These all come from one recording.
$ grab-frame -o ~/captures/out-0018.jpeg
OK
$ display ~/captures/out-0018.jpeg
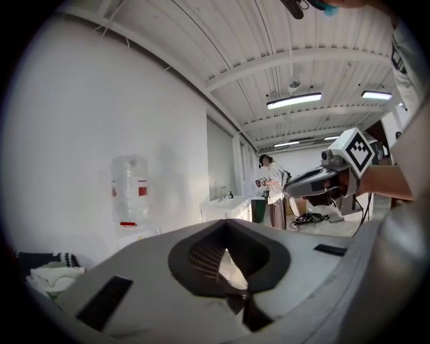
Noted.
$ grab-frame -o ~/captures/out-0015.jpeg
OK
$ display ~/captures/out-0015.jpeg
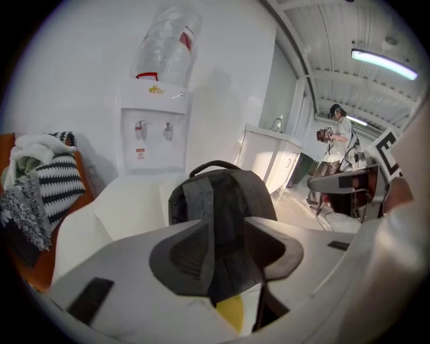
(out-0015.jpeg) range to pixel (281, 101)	1.55 meters
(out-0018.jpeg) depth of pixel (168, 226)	0.90 meters
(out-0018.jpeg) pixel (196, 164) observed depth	1.41 meters
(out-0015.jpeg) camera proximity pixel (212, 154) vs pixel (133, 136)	pixel (133, 136)
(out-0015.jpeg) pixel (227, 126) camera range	0.90 meters
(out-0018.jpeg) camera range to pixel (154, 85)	0.86 meters
